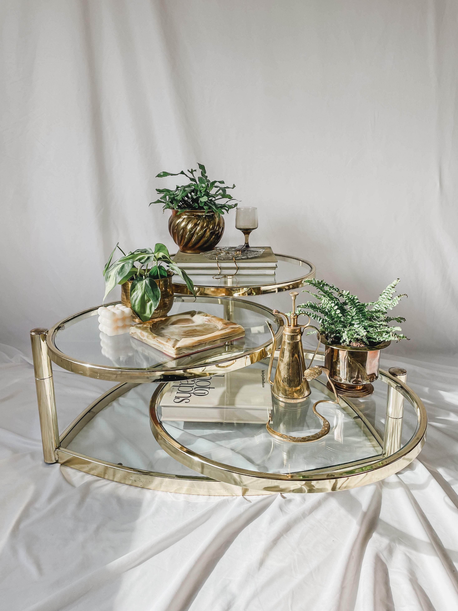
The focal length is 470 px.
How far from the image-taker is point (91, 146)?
2080 millimetres

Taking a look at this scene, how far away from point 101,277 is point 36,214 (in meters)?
0.41

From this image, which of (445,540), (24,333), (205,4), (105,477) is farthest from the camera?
(24,333)

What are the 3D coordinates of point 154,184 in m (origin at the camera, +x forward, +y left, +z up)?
(2.13, 0.34, 0.55)

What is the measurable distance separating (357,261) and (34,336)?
4.96 ft

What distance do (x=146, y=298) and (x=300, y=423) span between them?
1.58 feet

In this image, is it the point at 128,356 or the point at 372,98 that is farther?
the point at 372,98

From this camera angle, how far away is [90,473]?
1.30 meters

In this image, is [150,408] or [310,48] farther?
[310,48]

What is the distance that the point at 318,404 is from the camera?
1222 mm

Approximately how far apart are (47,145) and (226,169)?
81 centimetres

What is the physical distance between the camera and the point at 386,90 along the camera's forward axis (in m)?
2.03

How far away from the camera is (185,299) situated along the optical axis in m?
1.54

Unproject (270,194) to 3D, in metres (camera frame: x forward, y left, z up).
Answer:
(2.16, -0.19, 0.50)

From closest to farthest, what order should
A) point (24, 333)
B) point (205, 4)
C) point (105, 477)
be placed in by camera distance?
point (105, 477), point (205, 4), point (24, 333)

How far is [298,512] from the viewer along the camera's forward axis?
3.68 ft

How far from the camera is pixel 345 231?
86.2 inches

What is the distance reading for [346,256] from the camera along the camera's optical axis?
7.27 feet

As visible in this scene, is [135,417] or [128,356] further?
[135,417]

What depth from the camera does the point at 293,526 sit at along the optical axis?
1097mm

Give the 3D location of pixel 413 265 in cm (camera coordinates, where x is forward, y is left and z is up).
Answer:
(220, -85, 19)

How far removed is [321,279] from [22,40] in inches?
65.2

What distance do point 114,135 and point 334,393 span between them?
1.54 meters
